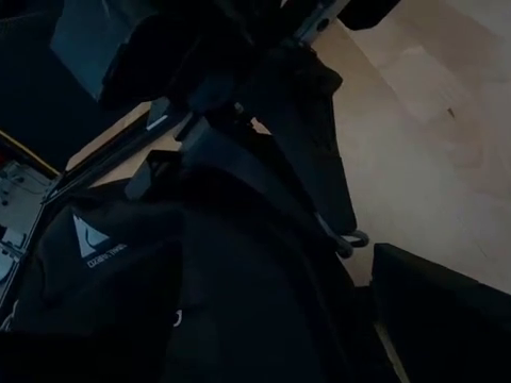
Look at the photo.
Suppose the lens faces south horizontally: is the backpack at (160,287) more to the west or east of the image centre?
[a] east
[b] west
a
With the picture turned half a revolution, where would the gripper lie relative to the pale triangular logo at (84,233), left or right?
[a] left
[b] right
a
